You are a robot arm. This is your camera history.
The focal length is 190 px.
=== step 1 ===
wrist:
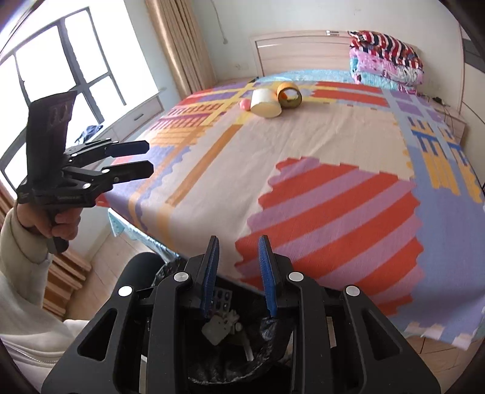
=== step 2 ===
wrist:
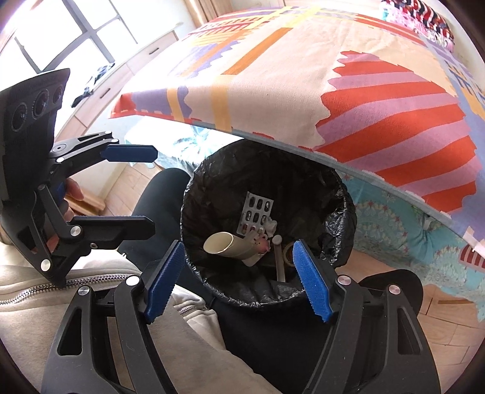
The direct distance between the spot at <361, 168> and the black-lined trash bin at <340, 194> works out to 6.2 cm.
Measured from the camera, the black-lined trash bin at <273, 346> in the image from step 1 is 18.2 cm away.
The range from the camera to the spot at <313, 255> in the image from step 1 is 14.5 cm.
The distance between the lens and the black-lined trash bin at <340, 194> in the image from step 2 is 20.3 cm.
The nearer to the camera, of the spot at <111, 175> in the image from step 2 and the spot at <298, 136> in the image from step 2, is the spot at <298, 136> in the image from step 2.
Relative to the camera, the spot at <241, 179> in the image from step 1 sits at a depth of 23.0 cm.
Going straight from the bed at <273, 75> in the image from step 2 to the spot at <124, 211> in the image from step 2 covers 134.7 cm.
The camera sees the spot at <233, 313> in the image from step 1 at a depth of 35.0 cm.
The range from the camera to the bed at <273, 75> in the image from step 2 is 15.9 cm.
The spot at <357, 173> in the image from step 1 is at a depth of 18.5 cm.
